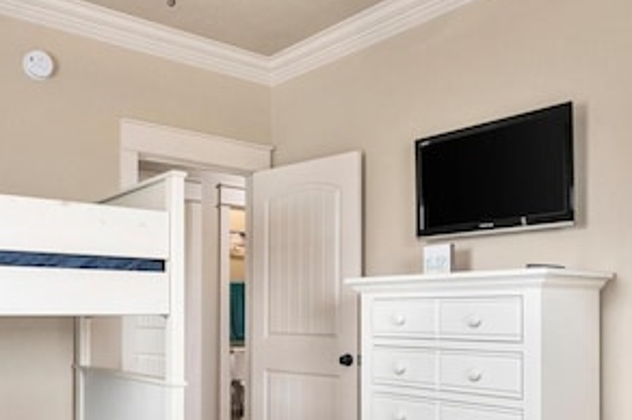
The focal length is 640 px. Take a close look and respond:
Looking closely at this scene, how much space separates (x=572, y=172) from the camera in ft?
8.82

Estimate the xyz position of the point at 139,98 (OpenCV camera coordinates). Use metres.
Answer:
(-0.97, -0.59, 3.59)

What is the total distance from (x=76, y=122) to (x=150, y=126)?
0.41 m

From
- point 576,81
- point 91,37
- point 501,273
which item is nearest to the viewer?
point 501,273

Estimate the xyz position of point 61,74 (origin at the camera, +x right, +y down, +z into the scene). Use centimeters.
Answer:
(-130, -67, 332)

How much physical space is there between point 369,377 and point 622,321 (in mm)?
1013

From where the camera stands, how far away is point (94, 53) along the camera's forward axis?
136 inches

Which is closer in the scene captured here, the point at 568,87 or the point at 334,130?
the point at 568,87

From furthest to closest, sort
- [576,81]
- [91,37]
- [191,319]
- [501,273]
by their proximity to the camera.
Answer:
[191,319], [91,37], [576,81], [501,273]

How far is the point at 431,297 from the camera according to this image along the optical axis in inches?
102

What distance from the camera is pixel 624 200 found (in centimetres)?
256

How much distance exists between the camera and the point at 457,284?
8.19 feet

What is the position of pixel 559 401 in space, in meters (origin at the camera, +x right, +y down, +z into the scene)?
(0.87, 0.69, 2.30)

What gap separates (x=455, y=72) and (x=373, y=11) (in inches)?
24.0

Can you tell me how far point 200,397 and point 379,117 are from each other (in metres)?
2.60

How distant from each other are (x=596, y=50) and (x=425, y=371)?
1423mm

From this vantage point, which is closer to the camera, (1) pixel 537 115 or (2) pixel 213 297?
(1) pixel 537 115

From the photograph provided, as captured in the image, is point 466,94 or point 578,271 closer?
point 578,271

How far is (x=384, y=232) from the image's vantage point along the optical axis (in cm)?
341

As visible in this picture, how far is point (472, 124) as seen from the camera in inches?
122

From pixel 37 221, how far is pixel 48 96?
1.35 metres

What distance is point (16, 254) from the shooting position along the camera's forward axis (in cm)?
205

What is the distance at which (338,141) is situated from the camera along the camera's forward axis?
375 centimetres
